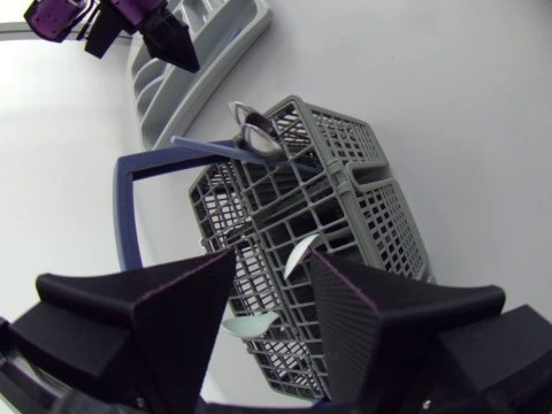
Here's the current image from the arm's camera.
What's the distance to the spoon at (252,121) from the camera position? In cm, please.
approx. 14.6 centimetres
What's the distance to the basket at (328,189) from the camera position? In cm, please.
approx. 14.6 centimetres
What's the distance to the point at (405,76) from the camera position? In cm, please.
approx. 19.8 centimetres
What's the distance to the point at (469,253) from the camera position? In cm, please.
approx. 18.6 centimetres
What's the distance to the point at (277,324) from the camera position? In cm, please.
approx. 18.3 centimetres
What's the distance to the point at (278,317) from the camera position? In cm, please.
approx. 18.4 centimetres
